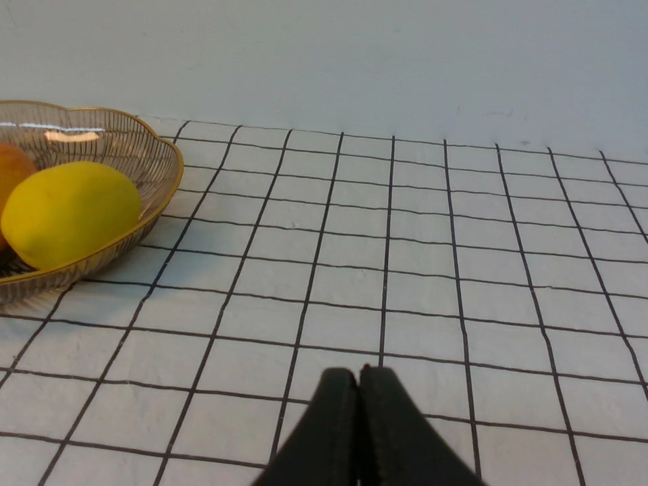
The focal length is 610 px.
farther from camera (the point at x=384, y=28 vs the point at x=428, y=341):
the point at x=384, y=28
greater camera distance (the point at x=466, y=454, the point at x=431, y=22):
the point at x=431, y=22
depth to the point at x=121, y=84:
0.576 m
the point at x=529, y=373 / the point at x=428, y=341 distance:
0.058 m
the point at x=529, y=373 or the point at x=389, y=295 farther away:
the point at x=389, y=295
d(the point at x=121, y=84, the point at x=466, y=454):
0.456 m
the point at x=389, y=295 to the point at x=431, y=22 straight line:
0.261 m
